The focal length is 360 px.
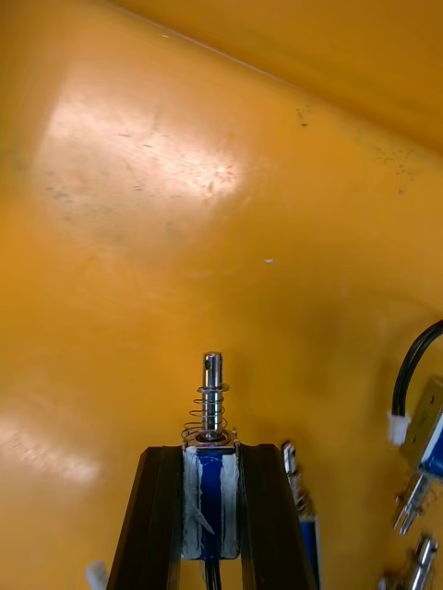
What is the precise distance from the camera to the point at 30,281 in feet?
0.414

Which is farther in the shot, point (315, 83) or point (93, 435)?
point (93, 435)

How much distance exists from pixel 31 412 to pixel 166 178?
97mm

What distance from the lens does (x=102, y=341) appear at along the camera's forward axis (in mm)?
127

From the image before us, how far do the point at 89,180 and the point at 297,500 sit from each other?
12.9 cm

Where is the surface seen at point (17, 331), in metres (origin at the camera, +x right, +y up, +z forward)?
(-0.070, -0.016, 0.128)

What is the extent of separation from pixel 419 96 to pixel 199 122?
64 mm

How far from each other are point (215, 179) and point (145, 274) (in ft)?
0.130

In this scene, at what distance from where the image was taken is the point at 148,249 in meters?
0.123

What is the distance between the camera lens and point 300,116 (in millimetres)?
116

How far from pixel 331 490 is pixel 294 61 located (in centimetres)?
14.2

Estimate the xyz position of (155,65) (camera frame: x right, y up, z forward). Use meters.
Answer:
(-0.019, 0.072, 0.117)

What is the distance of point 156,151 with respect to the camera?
0.393ft

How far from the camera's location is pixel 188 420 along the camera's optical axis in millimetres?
128

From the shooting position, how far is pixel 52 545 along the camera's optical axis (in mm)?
136

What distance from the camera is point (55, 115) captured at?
0.120m

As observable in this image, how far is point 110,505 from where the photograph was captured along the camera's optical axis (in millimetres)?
133

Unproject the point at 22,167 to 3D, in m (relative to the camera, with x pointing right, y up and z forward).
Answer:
(-0.065, 0.041, 0.123)

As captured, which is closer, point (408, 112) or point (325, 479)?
point (408, 112)

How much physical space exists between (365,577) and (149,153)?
6.66 inches
